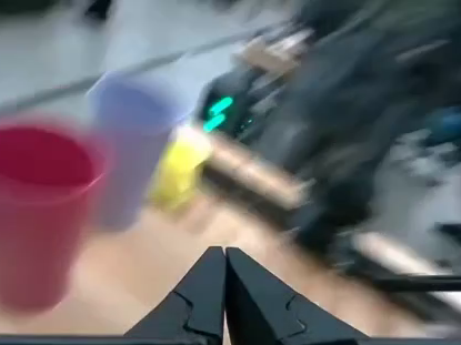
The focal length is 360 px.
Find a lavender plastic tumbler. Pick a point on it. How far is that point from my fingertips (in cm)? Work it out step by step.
Where the fingertips would meet: at (229, 265), depth ≈ 11.0 cm
Lavender plastic tumbler: at (139, 112), depth ≈ 32.1 cm
Forward = object depth - fingertip depth = 32.1 - 11.0 = 21.1 cm
Right of the fingertips ≈ -6.1 cm
Down from the fingertips ≈ -10.0 cm
Distance = √(forward² + right² + down²) = √(21.1² + (-6.1)² + (-10.0)²) = 24.1 cm
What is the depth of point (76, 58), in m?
2.974
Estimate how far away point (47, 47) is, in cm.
296.2
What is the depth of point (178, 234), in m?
0.388
